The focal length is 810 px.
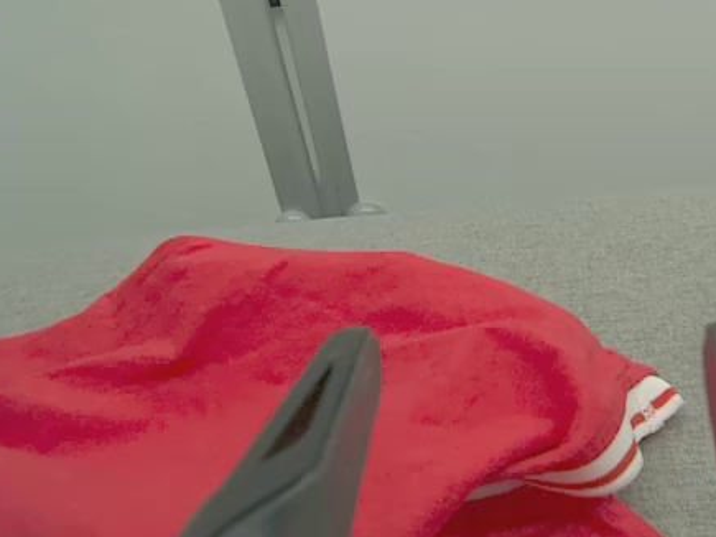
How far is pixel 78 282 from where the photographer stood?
429 mm

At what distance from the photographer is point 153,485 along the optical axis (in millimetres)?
245

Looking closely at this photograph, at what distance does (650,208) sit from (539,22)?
314 mm

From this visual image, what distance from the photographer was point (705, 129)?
0.685 metres

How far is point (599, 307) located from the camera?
0.322 meters

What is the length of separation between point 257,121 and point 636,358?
1.752 feet

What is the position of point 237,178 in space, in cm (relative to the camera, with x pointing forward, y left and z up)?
(79.0, 10.8, 8.3)

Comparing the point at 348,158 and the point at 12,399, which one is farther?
the point at 348,158

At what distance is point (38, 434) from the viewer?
0.967ft

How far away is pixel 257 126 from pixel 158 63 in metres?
0.096

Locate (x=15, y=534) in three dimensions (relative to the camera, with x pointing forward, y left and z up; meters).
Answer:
(0.228, 0.087, -0.069)

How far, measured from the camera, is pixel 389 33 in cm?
69.7

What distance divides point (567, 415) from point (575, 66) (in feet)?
1.757

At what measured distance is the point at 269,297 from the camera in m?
0.292

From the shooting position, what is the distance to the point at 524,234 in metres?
0.401

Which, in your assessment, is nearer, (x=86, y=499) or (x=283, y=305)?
(x=86, y=499)

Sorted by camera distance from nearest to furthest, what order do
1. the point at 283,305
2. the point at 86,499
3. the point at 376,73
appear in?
the point at 86,499
the point at 283,305
the point at 376,73

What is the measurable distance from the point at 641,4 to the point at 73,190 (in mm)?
544

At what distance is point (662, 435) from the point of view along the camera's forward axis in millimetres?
250

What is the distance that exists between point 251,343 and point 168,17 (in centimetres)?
50.6

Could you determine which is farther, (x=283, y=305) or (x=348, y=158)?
(x=348, y=158)

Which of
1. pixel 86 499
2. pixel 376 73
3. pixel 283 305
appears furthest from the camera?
pixel 376 73

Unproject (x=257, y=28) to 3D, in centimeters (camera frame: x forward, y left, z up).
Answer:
(71.9, 8.2, 20.2)
